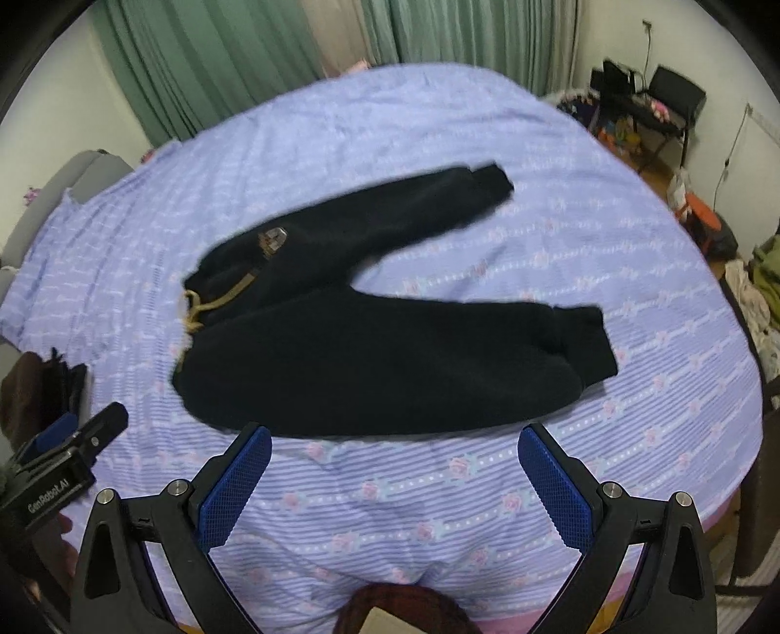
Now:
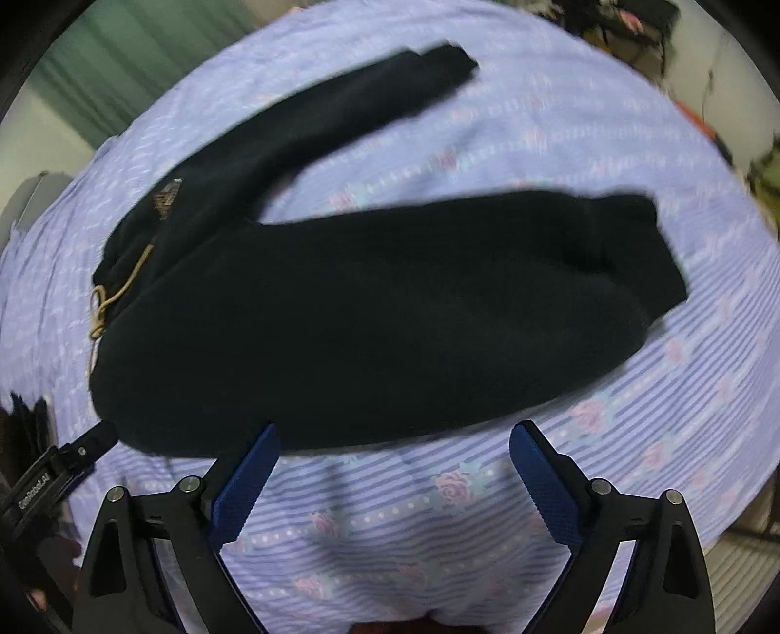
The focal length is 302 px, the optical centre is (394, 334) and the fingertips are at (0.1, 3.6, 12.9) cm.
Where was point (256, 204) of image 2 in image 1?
[349, 271]
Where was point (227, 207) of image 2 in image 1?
[329, 270]
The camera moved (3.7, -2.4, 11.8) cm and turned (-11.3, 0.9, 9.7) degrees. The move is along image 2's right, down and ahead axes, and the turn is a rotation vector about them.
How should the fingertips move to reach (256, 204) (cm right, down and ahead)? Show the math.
In image 1: (349, 271)
Lens distortion: too large to triangulate
Estimated depth: about 21.0 cm
Right of the camera: about -11.2 cm
Down from the camera: about -10.7 cm
From the fingertips = (right, down, depth) - fingertips = (-11.2, -10.7, 21.0) - (0.1, 3.6, 12.9) = (-11.3, -14.3, 8.1) cm
Between the fingers? no
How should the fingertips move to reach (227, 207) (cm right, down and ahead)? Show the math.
In image 1: (329, 270)
Lens distortion: too large to triangulate
Estimated depth: about 20.1 cm
Right of the camera: about -13.5 cm
Down from the camera: about -10.3 cm
From the fingertips = (right, down, depth) - fingertips = (-13.5, -10.3, 20.1) - (0.1, 3.6, 12.9) = (-13.6, -13.9, 7.2) cm
Between the fingers? no
